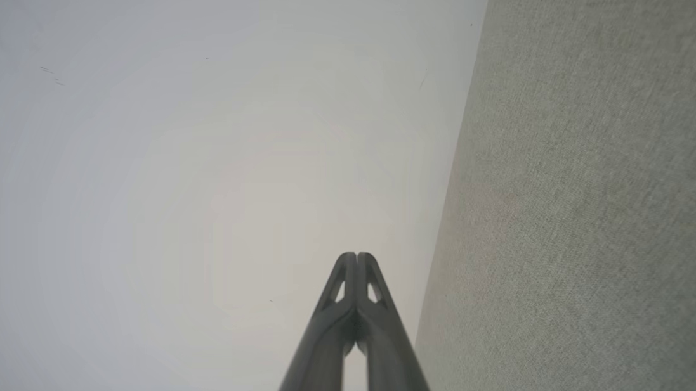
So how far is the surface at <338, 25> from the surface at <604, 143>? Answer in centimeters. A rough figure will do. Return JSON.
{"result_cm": 44}

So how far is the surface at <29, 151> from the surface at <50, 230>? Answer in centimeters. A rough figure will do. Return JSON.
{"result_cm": 14}

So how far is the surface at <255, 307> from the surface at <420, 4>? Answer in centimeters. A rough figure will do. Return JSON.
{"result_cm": 62}

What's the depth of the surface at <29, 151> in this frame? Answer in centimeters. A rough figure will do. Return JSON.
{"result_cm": 50}

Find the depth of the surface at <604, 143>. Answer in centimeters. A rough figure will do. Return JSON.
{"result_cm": 15}

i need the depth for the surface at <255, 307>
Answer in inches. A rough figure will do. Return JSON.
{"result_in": 25}

